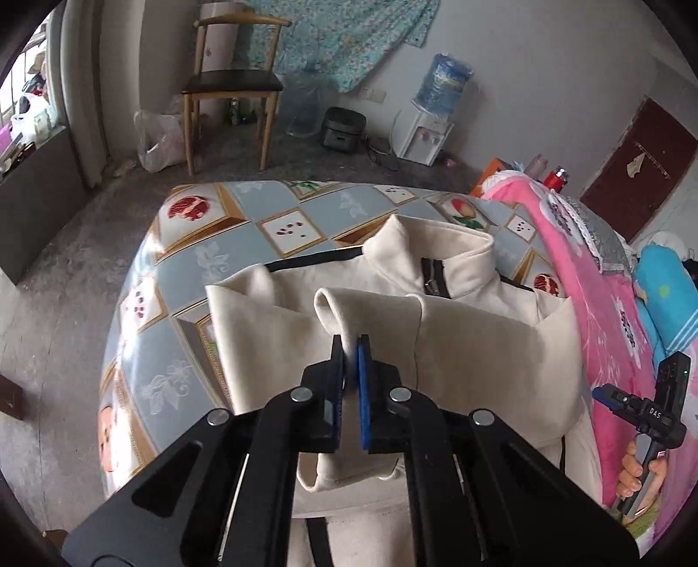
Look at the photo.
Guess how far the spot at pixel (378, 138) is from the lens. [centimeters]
168.7 cm
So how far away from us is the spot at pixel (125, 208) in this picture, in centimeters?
79.0 cm
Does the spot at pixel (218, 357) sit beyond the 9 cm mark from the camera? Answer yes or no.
yes
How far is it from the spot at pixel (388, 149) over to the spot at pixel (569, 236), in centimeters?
136.0 cm
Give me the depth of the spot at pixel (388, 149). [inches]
64.3 in
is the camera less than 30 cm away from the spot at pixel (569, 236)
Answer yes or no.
no
